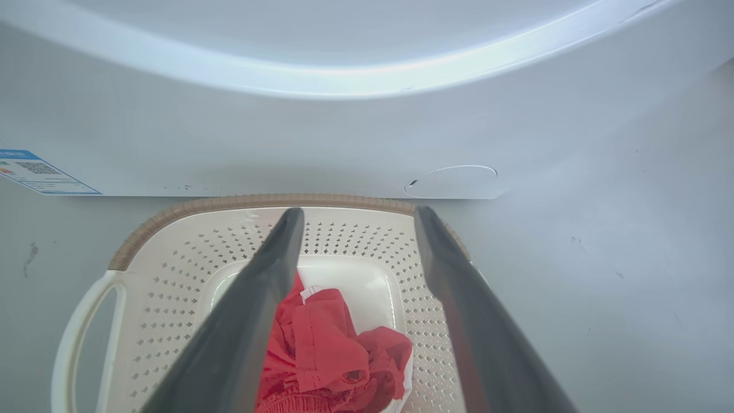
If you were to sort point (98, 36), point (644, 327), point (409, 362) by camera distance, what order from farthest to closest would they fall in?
1. point (644, 327)
2. point (409, 362)
3. point (98, 36)

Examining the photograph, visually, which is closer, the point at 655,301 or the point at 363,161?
the point at 363,161

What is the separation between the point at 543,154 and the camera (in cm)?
31.3

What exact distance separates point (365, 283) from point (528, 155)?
26.0 centimetres

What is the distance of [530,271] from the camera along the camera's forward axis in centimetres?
45.7

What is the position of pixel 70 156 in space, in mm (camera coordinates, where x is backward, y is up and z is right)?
(-259, 41, -281)

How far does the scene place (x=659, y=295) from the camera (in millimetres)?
489

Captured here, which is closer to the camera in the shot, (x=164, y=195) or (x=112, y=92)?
(x=112, y=92)

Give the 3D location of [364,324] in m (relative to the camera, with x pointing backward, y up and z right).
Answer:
(-0.373, -0.166, 0.000)

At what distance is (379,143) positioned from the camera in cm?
27.1

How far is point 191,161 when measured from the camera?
0.283 metres

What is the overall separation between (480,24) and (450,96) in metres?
0.050

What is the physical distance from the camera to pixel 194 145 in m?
0.256

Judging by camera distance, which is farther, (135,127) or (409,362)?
(409,362)

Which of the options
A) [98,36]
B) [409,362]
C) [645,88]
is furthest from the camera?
[409,362]

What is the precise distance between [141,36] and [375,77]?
0.497 ft

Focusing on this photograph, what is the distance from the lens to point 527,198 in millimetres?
512

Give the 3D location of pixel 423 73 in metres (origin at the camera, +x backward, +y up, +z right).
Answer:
(-0.205, 0.092, 0.043)

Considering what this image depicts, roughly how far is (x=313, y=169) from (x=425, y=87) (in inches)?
6.11

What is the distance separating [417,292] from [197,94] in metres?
0.304

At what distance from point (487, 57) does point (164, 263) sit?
12.48 inches

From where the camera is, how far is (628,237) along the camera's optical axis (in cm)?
52.6

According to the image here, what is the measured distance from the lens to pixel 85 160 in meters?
0.266
